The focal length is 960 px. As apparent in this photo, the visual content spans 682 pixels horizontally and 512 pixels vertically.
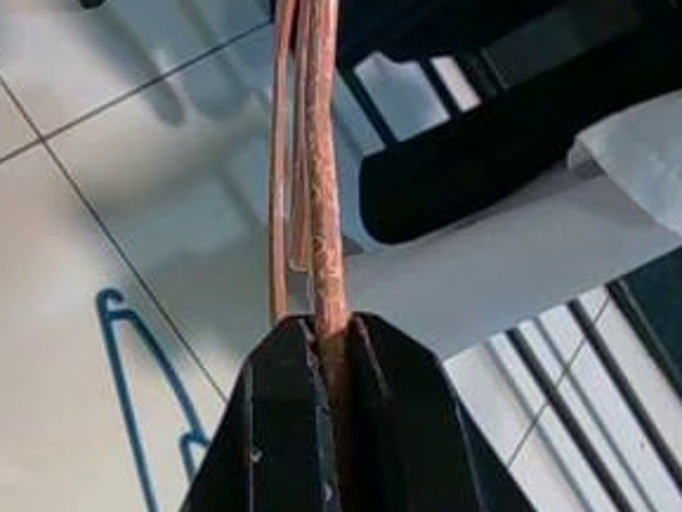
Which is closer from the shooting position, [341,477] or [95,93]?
[341,477]

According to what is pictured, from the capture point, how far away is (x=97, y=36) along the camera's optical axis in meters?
0.999

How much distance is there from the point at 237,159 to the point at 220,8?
20.5 cm

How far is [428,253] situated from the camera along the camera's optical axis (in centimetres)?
82.4

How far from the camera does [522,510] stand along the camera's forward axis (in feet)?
0.253

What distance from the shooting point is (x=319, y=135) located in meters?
0.118

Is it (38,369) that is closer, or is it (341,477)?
(341,477)

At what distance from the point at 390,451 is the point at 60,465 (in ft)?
2.642

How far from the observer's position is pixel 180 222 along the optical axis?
3.303 ft

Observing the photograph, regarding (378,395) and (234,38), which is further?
(234,38)

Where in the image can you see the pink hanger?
(307, 48)

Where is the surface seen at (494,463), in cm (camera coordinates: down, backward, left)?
(1.7, -8.1, -1.3)

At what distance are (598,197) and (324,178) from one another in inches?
25.29

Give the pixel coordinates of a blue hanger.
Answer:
(145, 423)

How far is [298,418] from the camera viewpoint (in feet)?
0.266

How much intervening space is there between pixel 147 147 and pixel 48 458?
13.90 inches

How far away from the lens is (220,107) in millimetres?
1105

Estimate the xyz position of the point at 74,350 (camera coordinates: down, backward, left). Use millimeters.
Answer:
(88, -869, 249)

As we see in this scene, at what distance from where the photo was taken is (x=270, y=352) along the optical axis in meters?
0.092
